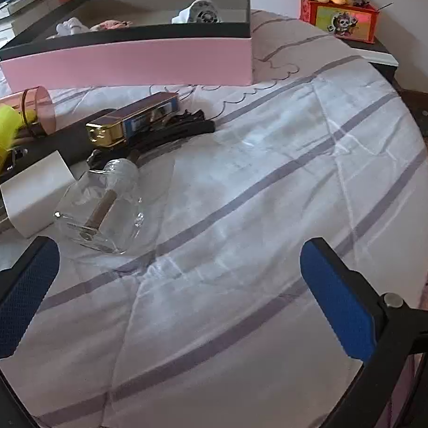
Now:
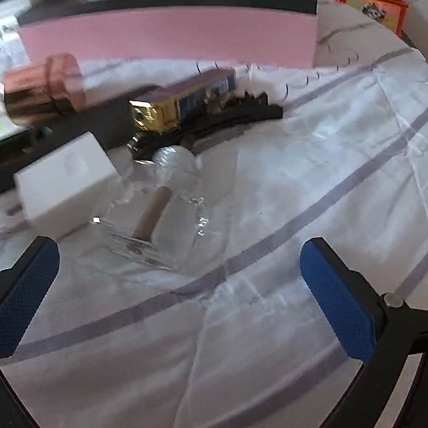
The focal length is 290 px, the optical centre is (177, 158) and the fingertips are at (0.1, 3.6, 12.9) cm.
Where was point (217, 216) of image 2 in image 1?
[153, 211]
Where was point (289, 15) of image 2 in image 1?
[227, 40]
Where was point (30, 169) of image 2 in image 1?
[11, 182]
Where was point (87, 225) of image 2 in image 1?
[53, 222]
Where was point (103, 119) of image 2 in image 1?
[69, 140]
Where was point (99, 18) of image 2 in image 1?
[67, 52]
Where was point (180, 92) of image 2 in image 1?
[128, 115]
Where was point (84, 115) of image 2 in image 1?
[54, 137]
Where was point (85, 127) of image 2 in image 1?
[54, 147]
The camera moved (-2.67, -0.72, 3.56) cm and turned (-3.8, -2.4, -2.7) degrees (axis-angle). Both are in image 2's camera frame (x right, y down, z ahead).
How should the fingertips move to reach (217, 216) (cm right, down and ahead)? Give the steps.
Match in image 1: (153, 211)
Lens distortion: small
Corrected for the turn = (153, 211) rotated by (3.8, 2.4, 2.7) degrees = (163, 190)
Parallax in x = 163 - 217 = -54 px
Pixels from centre = 163 - 177 = -14 px
Depth = (focal length * move right - pixels from centre * move ahead) / parallax = (290 * (-2.67) - (-14) * 3.56) / (-54) = (-774.3 - (-49.84)) / (-54) = -724.46 / (-54) = 13.4 cm
Right of the camera = (x - centre x) * depth / focal length = (217 - 177) * 13.4 / 290 = 1.8 cm
Down from the camera = (y - centre y) * depth / focal length = (216 - 158) * 13.4 / 290 = 2.7 cm
From the fingertips = (right, down, depth) - fingertips = (1.8, 2.7, 13.4) - (0.1, 3.6, 12.9) = (1.7, -0.9, 0.5) cm
Between the fingers? maybe
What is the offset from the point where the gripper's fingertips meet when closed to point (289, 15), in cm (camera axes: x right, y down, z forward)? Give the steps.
Match in image 1: (227, 40)
Lens distortion: too large to triangulate
Depth by eye: about 17.7 cm
Right of the camera: about 8.0 cm
Down from the camera: about -10.2 cm
From the fingertips = (right, down, depth) - fingertips = (8.0, -10.2, 17.7) - (0.1, 3.6, 12.9) = (7.9, -13.8, 4.8) cm
Between the fingers? no
